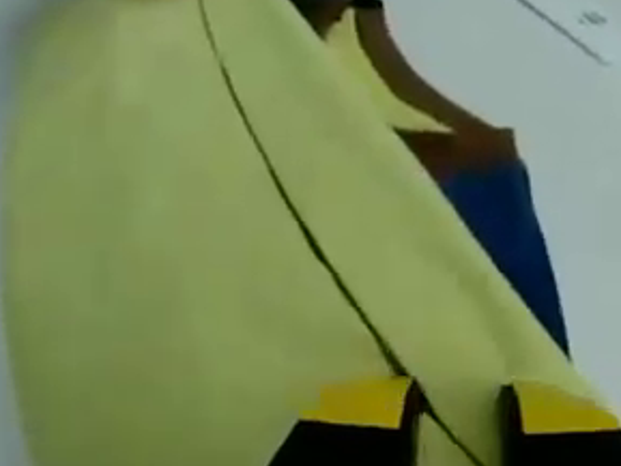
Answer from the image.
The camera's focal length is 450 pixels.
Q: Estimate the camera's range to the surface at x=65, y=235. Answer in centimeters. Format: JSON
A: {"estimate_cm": 15.0}
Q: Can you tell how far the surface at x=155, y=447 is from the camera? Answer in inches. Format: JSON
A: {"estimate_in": 4.5}
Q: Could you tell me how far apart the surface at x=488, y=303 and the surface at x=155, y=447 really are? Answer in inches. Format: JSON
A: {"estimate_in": 4.0}
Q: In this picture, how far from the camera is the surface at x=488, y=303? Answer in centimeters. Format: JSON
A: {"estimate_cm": 11.5}
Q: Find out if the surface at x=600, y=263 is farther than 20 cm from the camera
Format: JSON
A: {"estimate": false}
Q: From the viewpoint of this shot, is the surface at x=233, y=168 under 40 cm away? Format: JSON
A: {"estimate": true}
